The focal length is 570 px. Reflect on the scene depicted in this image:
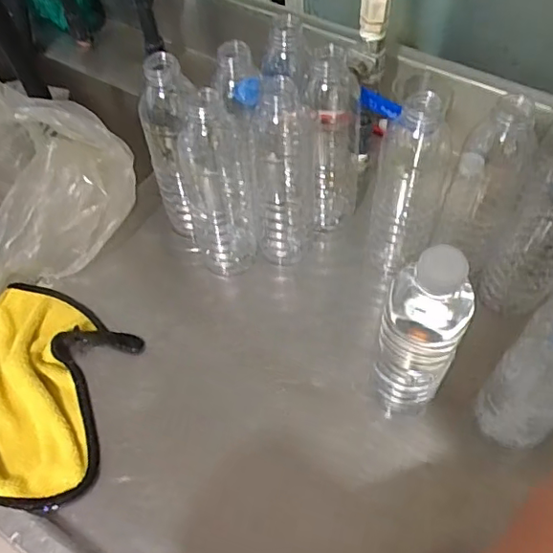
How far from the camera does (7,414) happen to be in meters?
0.524

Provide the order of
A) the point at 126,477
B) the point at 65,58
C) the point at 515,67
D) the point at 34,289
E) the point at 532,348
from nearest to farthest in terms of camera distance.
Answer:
the point at 532,348
the point at 126,477
the point at 34,289
the point at 515,67
the point at 65,58

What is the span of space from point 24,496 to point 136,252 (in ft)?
0.882

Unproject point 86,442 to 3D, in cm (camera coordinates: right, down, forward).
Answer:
(-17.2, 15.0, 51.3)

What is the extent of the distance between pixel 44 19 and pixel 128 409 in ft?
2.226

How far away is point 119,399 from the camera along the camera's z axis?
539 mm

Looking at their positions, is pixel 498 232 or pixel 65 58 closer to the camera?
pixel 498 232

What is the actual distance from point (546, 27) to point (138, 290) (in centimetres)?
54.2

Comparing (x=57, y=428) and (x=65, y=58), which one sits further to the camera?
(x=65, y=58)

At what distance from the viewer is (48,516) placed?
475 millimetres

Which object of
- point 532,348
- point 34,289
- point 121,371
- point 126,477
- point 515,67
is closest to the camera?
point 532,348

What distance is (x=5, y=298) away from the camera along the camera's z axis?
1.945 ft

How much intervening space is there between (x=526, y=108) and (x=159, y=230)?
15.65 inches

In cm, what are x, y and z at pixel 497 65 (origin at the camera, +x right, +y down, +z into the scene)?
(27.0, -25.7, 69.0)

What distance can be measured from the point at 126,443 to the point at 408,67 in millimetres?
495

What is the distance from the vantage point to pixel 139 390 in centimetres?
54.4

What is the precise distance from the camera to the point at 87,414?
52.9 cm

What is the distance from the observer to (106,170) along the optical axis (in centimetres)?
58.4

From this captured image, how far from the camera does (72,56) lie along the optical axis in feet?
2.811

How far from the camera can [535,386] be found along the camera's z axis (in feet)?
1.333

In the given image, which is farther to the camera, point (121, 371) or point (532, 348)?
point (121, 371)

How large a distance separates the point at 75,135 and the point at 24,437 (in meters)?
0.316

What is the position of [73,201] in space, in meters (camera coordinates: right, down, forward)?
(-0.210, -0.078, 0.587)
